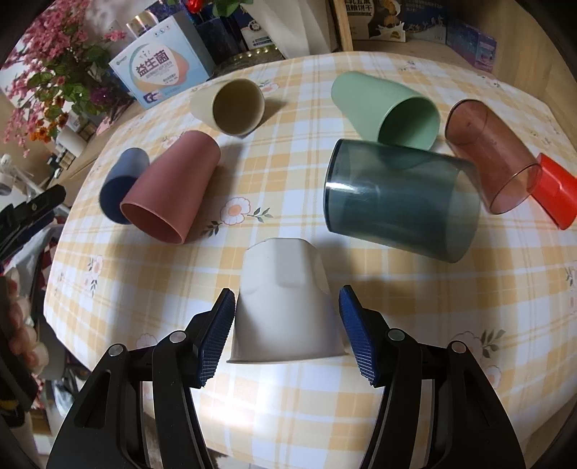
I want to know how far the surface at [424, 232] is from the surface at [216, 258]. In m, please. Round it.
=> I get 0.16 metres.
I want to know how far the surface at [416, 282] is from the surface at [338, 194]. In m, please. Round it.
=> I get 0.09 metres.
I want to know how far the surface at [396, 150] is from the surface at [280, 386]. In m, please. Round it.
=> I get 0.17 metres.
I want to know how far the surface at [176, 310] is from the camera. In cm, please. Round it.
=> I'd estimate 18 centimetres.
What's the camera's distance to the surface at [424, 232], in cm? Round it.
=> I'd estimate 10 centimetres.
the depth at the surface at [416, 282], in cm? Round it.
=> Approximately 14 centimetres.
